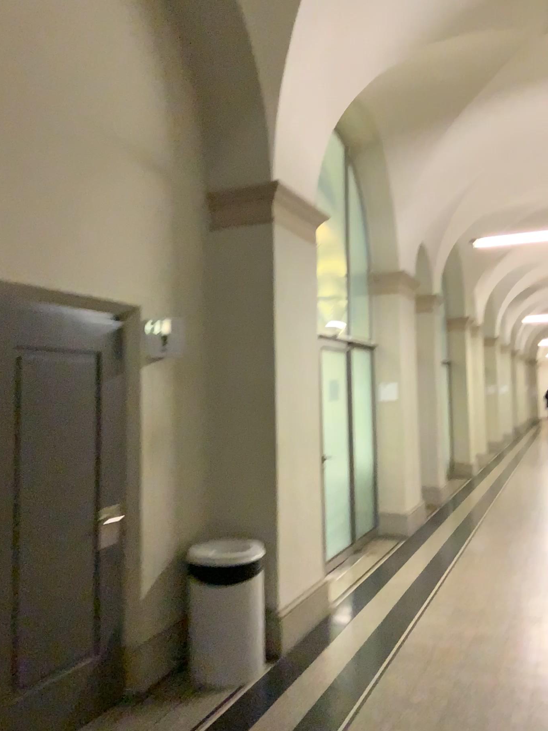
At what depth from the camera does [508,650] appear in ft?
13.6

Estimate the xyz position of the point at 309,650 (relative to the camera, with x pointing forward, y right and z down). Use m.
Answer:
(4.29, 0.24, 1.89)

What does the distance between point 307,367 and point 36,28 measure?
2.71m

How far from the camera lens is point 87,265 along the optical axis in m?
3.31

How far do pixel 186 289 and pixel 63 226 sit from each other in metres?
1.20

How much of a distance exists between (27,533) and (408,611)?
3.10m

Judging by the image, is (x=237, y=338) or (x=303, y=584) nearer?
(x=237, y=338)

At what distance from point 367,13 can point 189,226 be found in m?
1.97

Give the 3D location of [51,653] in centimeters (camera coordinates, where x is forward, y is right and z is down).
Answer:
(312, -107, 139)

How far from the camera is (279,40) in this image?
13.1ft

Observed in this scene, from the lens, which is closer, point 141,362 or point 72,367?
point 72,367

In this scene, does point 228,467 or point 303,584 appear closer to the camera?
point 228,467

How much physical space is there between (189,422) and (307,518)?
1.24 meters

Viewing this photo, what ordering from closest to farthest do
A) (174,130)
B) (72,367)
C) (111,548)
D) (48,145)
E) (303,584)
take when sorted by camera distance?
(48,145), (72,367), (111,548), (174,130), (303,584)

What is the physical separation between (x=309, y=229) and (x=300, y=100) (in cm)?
92

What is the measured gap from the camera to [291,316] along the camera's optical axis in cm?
450

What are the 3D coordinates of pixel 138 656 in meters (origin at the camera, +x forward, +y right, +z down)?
(3.56, -0.74, 1.60)

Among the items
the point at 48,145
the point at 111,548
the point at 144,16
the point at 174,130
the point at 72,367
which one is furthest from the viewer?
the point at 174,130

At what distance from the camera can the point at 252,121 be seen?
418cm

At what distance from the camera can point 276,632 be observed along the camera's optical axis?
4.17 meters

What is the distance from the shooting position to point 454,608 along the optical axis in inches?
193

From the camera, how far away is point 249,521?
4.17 metres

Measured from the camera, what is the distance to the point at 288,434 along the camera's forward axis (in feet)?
14.4
